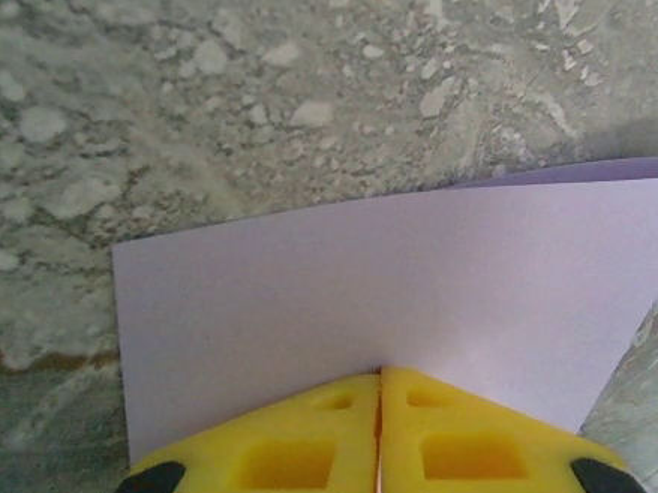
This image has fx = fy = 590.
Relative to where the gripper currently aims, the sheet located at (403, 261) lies 0 in right and 1 in up.
